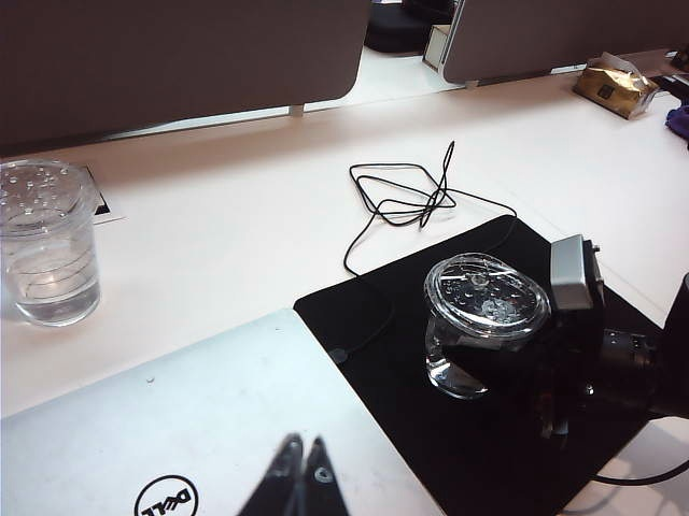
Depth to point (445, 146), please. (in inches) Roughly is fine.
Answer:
31 in
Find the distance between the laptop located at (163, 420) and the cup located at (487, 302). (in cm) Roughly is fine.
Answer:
26 cm
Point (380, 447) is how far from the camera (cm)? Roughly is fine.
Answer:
39 cm
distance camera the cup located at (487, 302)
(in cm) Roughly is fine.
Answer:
38 cm
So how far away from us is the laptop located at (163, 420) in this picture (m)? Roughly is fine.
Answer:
0.37 m
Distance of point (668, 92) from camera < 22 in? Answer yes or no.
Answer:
no
